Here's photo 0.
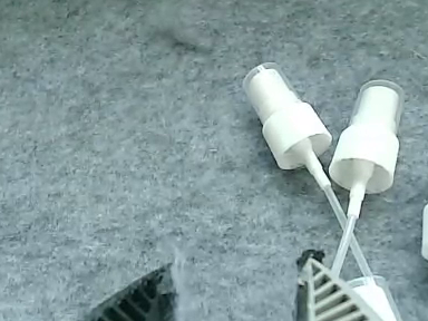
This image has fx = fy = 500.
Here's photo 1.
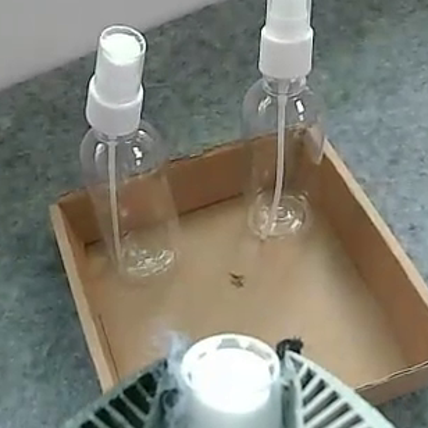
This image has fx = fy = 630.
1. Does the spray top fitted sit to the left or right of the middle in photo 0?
right
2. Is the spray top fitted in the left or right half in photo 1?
left
